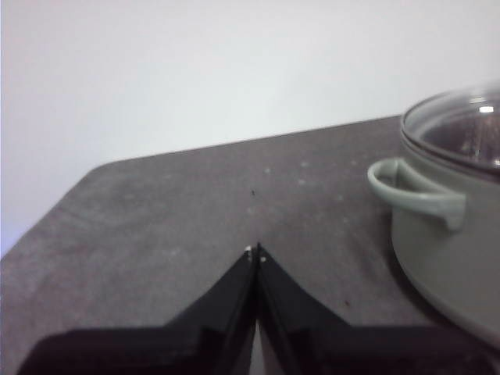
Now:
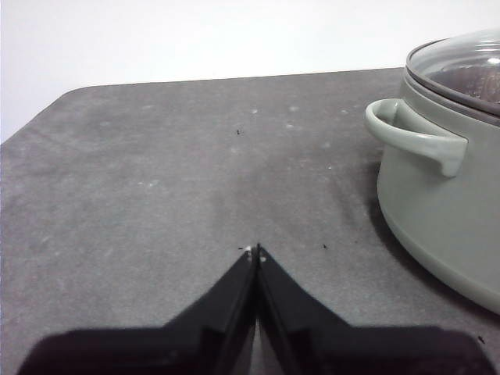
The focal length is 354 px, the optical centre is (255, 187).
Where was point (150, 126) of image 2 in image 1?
[170, 195]
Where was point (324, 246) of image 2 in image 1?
[346, 303]
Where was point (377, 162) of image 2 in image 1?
[390, 213]
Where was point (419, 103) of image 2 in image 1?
[417, 162]
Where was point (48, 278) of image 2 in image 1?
hidden
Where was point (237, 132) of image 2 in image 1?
[253, 193]
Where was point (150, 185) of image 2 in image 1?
[173, 253]
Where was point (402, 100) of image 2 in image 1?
[402, 159]
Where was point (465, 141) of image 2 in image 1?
[463, 197]
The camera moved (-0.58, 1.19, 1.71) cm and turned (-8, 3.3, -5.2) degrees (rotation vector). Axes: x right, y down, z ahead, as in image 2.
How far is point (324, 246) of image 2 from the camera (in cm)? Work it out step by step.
Same point in image 1: (346, 303)
Lens distortion: small
Without the rotation = (346, 303) rotated by (8, -3.3, 5.2) degrees = (314, 256)
Parallax in x = 314 - 324 = -10 px
Pixels from centre = 314 - 255 = 59 px
Depth = (focal length * move right - pixels from centre * move ahead) / parallax = (354 * (-0.58) - 59 * 1.71) / (-10) = (-205.32 - 100.89) / (-10) = -306.21 / (-10) = 30.6 cm
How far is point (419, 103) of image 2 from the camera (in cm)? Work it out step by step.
Same point in image 1: (417, 162)
Lens distortion: small
Without the rotation = (417, 162) rotated by (8, -3.3, 5.2) degrees = (399, 127)
Parallax in y = 127 - 103 = 24 px
Pixels from centre = 127 - 187 = -60 px
Depth = (focal length * move down - pixels from centre * move ahead) / parallax = (354 * 1.19 - (-60) * 1.71) / 24 = (421.26 - (-102.6)) / 24 = 523.86 / 24 = 21.8 cm
